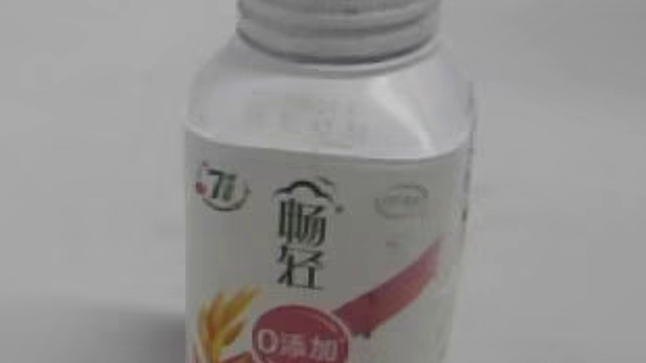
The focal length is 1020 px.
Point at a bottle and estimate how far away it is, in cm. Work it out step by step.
Pixel: (332, 111)
Edge pixels: (188, 190), (465, 214)
Span in the image = √((465 - 188)² + (214 - 190)²) = 278 px
Real span ≈ 5.6 cm
Distance from the camera = focal length · real span / span in the image = 1020 · 5.6 / 278 = 20.5 cm
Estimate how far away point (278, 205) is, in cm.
20.2
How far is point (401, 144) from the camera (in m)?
0.19
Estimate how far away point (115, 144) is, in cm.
39.4
